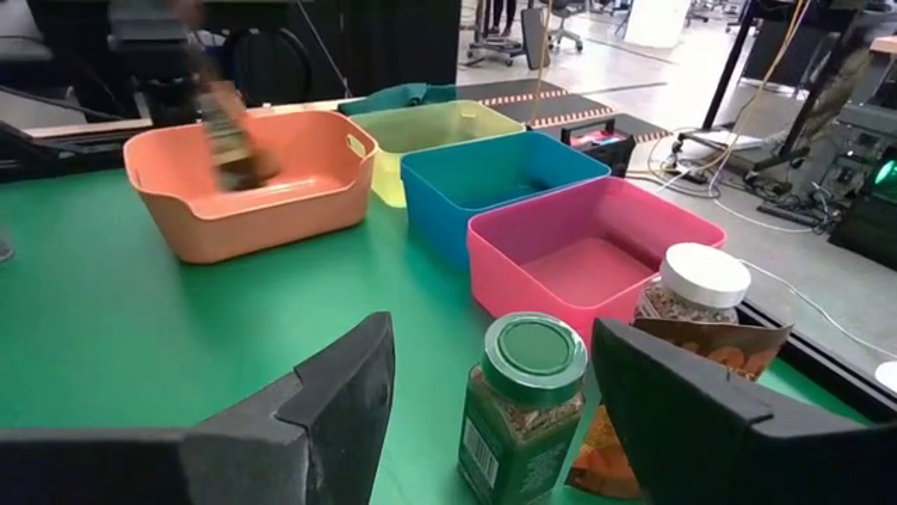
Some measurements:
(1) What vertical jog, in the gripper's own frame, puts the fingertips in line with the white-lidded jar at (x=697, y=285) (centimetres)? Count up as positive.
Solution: -4.5
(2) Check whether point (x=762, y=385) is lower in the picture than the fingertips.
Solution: yes
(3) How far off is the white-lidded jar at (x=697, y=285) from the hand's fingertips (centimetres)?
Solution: 17.8
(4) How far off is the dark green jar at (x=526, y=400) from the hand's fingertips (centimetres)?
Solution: 8.8
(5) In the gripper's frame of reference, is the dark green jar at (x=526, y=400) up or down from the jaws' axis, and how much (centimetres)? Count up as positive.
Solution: -6.5
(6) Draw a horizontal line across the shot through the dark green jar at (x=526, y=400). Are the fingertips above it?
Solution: yes
